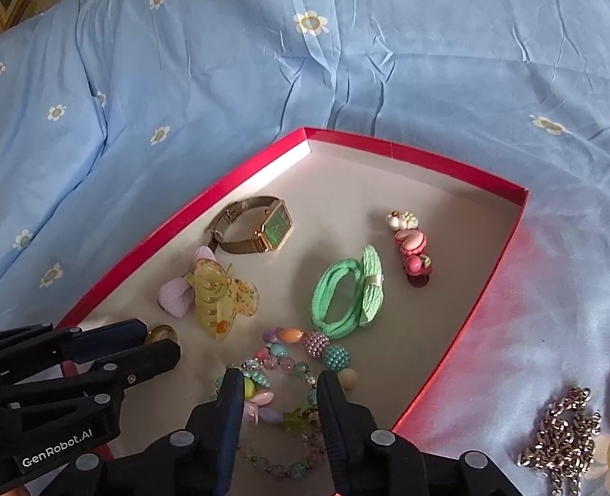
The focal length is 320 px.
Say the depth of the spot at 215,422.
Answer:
7.8 cm
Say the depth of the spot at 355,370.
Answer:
14.3 cm
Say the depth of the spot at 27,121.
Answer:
49.6 cm
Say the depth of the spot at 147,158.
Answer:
46.9 cm
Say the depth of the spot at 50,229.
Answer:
45.2 cm
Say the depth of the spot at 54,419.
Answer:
8.0 cm
